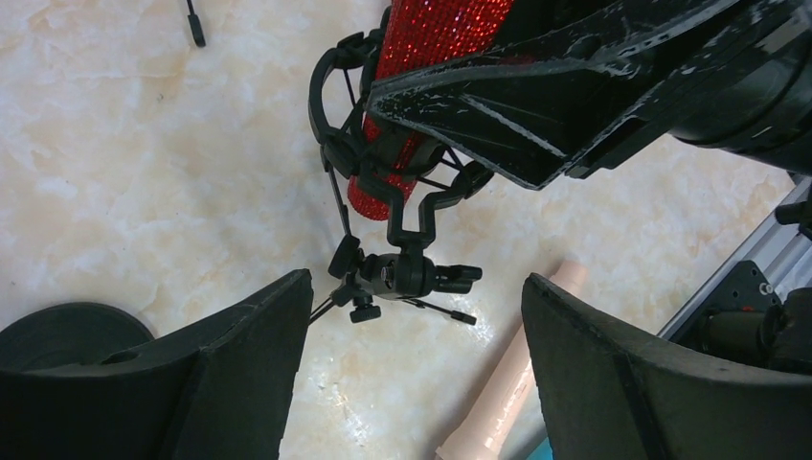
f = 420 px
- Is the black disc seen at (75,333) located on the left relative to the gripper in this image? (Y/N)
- Y
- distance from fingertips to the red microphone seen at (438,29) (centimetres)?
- Approx. 8.7 centimeters
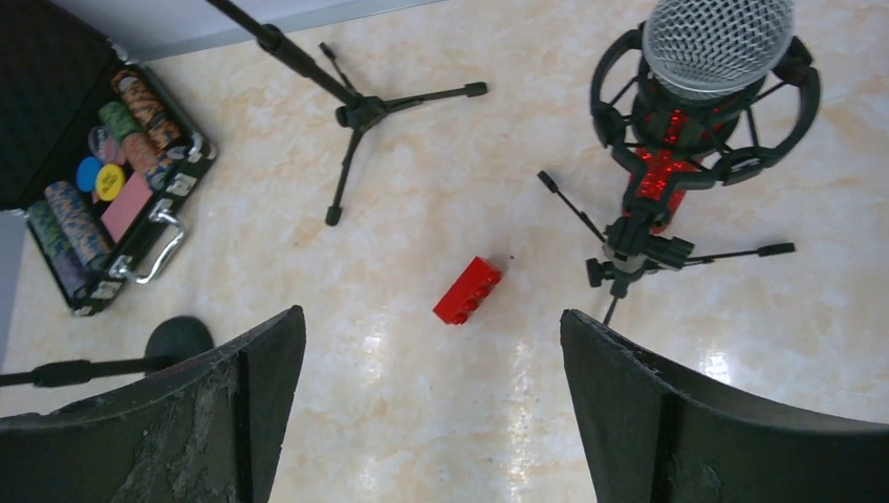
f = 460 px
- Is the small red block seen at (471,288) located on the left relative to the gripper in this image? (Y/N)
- N
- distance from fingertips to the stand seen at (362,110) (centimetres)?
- Approx. 35.1 centimeters
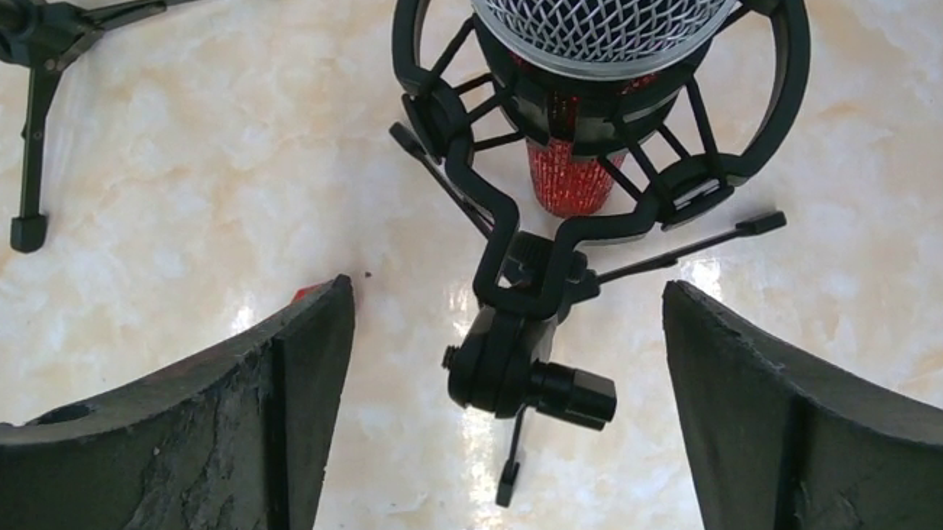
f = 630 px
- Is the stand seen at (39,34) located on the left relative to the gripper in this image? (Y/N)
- Y
